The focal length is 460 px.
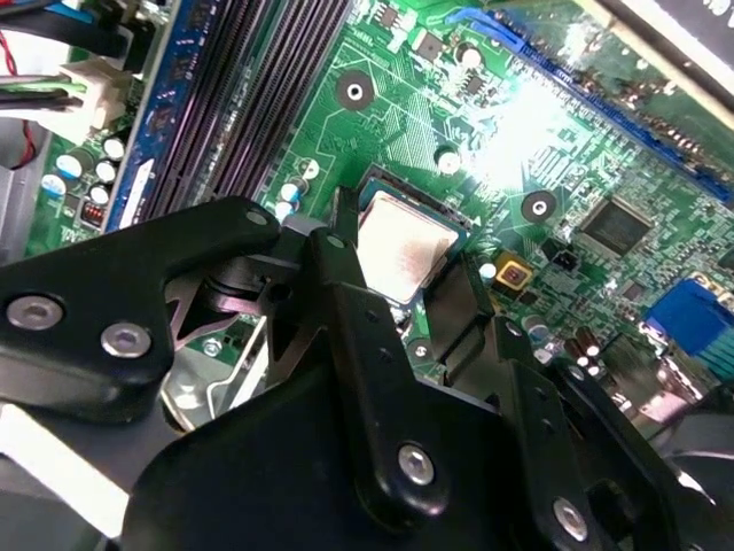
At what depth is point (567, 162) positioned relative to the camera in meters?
0.152

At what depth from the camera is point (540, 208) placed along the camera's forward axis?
0.526ft

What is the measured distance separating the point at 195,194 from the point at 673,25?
0.447 feet

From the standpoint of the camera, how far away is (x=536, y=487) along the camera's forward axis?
70 millimetres

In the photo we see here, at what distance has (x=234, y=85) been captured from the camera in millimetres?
138

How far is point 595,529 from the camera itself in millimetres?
68

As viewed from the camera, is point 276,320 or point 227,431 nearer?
point 227,431

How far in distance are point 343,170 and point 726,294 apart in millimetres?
153

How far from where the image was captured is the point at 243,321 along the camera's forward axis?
18.4 cm

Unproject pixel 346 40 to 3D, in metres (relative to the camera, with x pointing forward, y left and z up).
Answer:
(0.135, 0.006, 0.069)

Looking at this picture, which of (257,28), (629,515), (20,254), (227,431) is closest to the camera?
(227,431)

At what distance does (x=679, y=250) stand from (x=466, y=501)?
0.487 feet

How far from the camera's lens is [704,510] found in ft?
0.299

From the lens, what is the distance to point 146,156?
0.131m

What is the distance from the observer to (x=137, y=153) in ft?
0.403

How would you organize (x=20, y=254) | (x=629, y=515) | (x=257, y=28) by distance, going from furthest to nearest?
(x=20, y=254), (x=257, y=28), (x=629, y=515)

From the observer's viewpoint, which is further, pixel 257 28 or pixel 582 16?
pixel 257 28

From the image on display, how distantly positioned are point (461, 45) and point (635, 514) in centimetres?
12.8

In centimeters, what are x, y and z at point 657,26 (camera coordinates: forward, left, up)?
(7.0, -4.6, 3.8)

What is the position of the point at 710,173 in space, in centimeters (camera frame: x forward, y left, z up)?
(12.7, -9.7, 2.8)

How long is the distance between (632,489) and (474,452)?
0.042 m

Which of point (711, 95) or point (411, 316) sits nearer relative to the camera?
point (711, 95)

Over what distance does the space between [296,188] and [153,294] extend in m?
0.084
